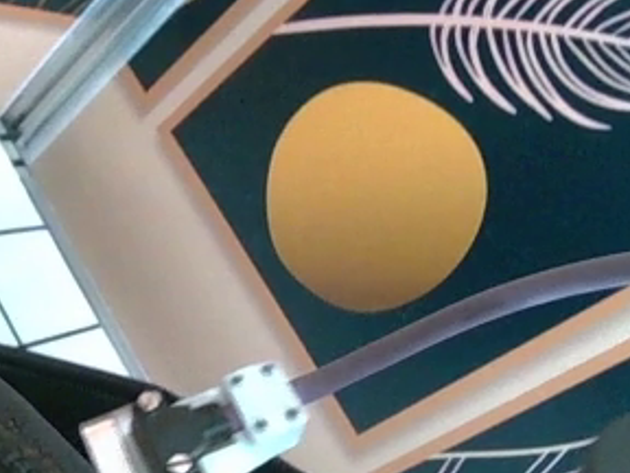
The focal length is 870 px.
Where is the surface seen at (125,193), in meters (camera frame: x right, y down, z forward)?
(-0.175, -0.040, 0.791)

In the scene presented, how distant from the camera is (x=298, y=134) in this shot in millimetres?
717

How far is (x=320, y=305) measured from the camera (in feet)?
2.363

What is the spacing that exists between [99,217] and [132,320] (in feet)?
0.335

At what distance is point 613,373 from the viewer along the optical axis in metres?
0.632

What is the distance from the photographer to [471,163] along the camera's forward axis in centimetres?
66.1

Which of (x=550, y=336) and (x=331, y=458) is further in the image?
(x=331, y=458)

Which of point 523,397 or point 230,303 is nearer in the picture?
point 523,397

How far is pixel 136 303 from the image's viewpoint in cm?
79.1

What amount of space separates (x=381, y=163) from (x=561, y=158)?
0.128 m

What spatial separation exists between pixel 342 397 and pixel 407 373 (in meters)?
0.060

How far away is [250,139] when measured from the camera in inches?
28.98

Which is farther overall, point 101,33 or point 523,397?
point 101,33

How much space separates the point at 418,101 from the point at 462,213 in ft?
0.291

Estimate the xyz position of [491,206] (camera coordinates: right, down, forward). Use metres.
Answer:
(0.124, -0.020, 0.657)

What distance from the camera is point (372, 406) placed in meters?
0.708

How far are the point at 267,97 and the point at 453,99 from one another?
152mm

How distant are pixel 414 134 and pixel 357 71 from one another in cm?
6.7

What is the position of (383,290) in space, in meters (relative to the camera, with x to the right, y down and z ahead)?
(0.052, 0.043, 0.697)

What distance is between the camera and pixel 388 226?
0.691 meters

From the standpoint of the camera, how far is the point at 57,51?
76.6 centimetres
